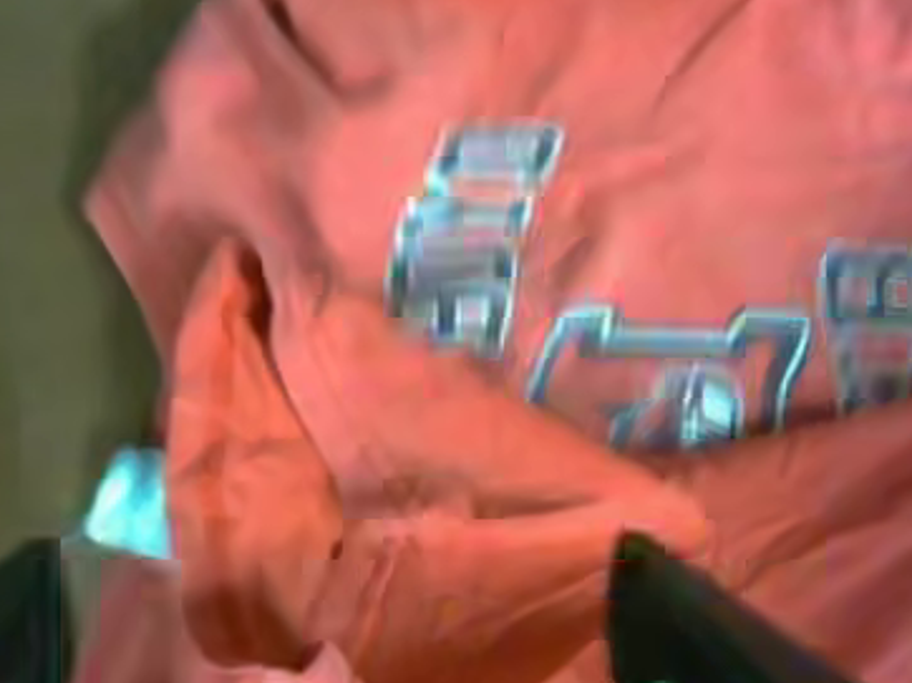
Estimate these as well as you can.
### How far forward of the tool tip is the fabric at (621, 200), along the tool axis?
212 millimeters.

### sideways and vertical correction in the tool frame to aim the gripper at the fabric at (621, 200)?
Right by 101 millimeters, then down by 30 millimeters.

